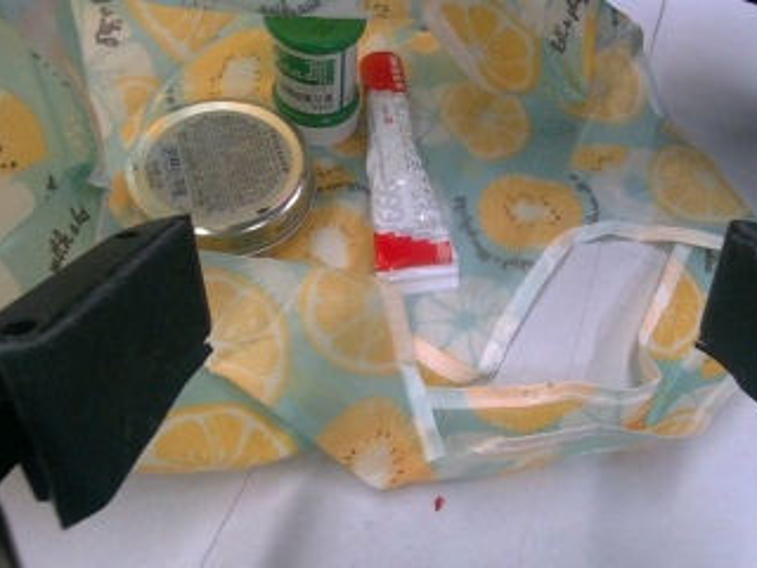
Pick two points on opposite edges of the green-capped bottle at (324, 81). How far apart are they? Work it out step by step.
True size ≈ 3.4 cm
Edges: (275, 81), (356, 81)
Size in the image = 356 - 275 = 81 px
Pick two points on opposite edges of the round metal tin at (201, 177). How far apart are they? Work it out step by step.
True size ≈ 7.0 cm
Edges: (126, 177), (311, 177)
Size in the image = 311 - 126 = 185 px
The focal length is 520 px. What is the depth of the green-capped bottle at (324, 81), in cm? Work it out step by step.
Distance = focal length · true size / size in the image = 520 · 3.4 / 81 = 21.8 cm
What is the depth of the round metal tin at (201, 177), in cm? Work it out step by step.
Distance = focal length · true size / size in the image = 520 · 7.0 / 185 = 19.7 cm
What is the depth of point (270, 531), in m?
0.162
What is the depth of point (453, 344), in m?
0.199
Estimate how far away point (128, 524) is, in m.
0.157
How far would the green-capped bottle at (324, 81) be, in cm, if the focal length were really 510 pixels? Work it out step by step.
Distance = focal length · true size / size in the image = 510 · 3.4 / 81 = 21.4 cm
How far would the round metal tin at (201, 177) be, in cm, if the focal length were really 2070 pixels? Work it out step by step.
Distance = focal length · true size / size in the image = 2070 · 7.0 / 185 = 78.3 cm
